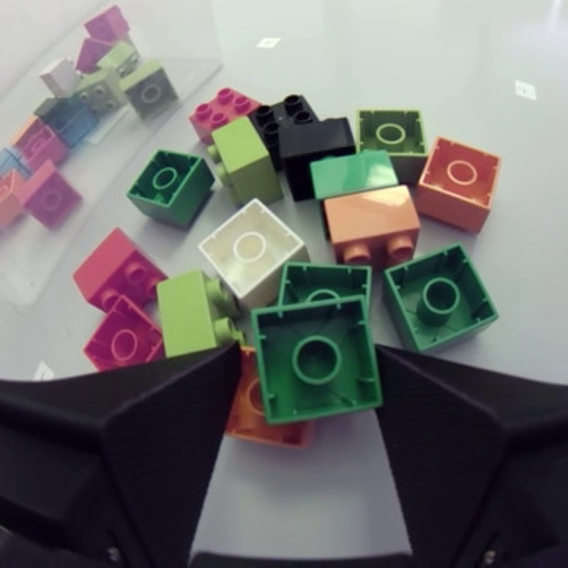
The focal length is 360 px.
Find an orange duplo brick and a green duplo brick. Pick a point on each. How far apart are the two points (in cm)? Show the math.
Orange duplo brick: at (371, 215), depth ≈ 12.4 cm
Green duplo brick: at (319, 376), depth ≈ 9.9 cm
Offset across the image ≈ 5.3 cm
Depth offset = 12.4 - 9.9 = 2.5 cm
Total distance = √(offset across the image² + depth offset²) = √(5.3² + 2.5²) = 5.9 cm
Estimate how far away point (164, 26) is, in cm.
17.7
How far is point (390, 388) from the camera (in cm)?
8.2
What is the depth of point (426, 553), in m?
0.053
